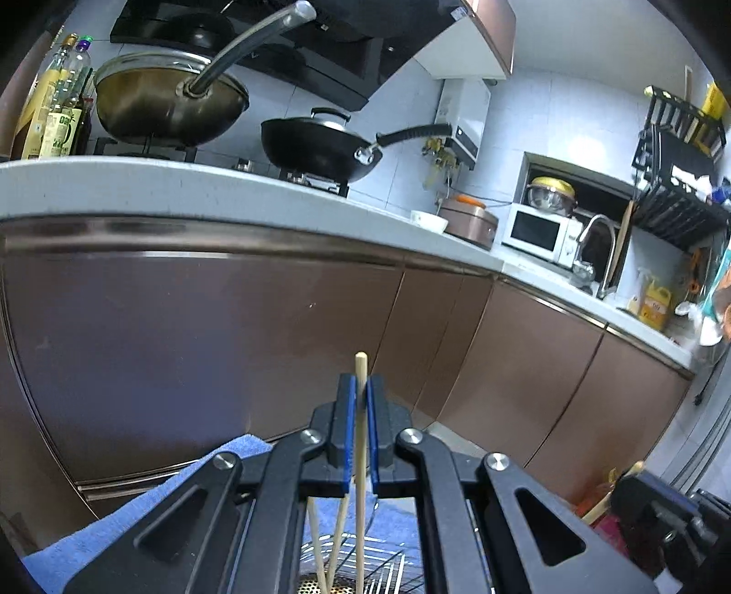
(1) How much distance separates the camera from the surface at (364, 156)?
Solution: About 22.0in.
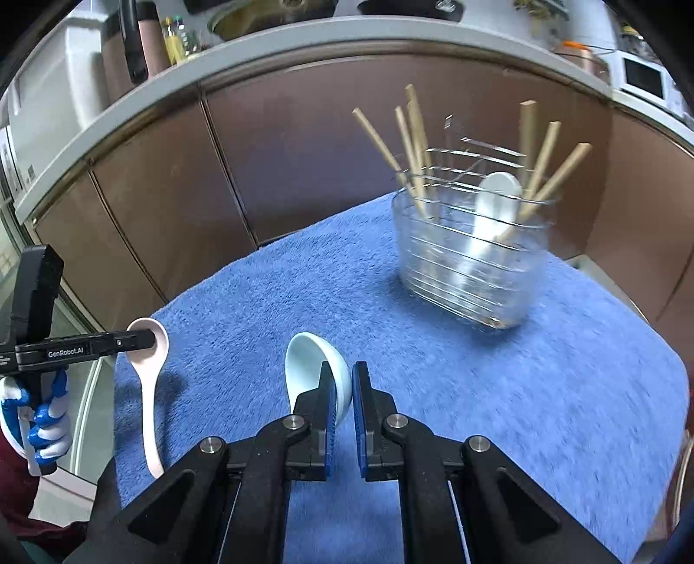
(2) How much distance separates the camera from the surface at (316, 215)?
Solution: About 18.9in.
